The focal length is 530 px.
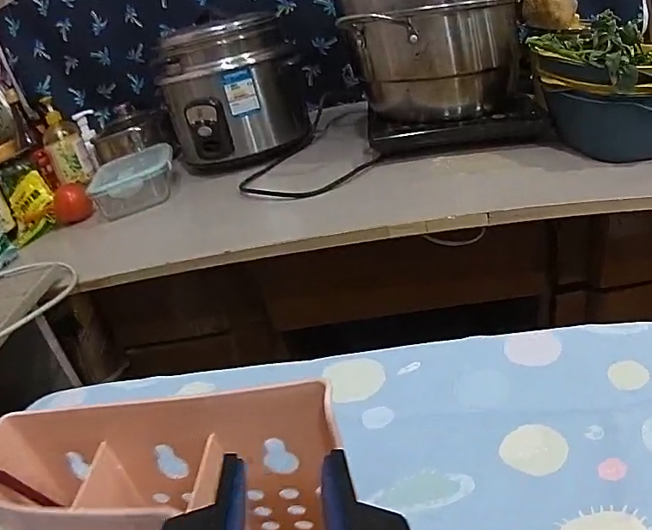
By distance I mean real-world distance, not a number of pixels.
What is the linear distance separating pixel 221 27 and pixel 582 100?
1.843 ft

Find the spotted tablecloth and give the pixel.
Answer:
(620, 450)

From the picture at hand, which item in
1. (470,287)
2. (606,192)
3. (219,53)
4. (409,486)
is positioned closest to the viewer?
(409,486)

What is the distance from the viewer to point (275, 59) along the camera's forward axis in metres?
0.855

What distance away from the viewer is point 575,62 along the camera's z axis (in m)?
0.594

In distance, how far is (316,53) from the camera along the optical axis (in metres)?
1.088

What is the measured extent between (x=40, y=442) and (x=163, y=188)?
25.78 inches

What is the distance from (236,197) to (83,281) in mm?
259

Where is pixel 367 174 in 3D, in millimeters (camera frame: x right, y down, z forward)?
(60, -130, 754)

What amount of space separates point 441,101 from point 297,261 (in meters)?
0.318

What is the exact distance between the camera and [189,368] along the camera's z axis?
874mm

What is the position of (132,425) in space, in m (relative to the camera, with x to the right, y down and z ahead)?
(-0.094, 0.077, 0.238)

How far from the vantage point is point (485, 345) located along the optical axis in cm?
42.9

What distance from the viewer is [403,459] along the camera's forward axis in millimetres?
343

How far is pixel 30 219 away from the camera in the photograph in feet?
2.961

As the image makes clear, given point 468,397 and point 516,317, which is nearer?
point 468,397

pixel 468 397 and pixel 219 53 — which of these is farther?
pixel 219 53

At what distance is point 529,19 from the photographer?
0.785m
